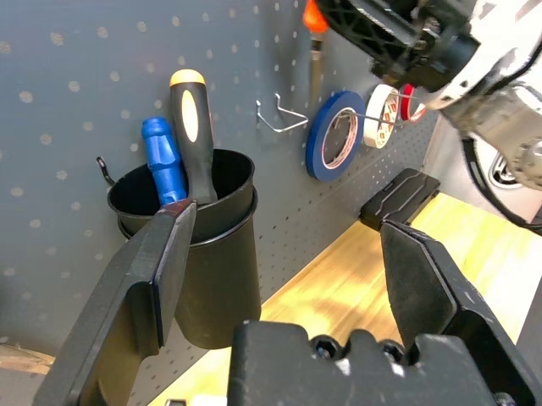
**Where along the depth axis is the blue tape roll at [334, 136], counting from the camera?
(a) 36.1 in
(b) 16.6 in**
(b) 16.6 in

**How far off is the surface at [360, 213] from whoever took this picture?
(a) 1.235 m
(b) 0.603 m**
(b) 0.603 m

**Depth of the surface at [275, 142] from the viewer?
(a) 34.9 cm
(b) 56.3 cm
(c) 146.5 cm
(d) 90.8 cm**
(a) 34.9 cm

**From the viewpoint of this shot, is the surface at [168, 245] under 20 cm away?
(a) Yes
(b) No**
(a) Yes

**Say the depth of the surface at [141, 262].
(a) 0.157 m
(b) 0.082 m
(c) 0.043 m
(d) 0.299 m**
(b) 0.082 m

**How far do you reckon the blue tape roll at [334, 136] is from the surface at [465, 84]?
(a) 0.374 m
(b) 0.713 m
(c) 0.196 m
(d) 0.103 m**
(c) 0.196 m

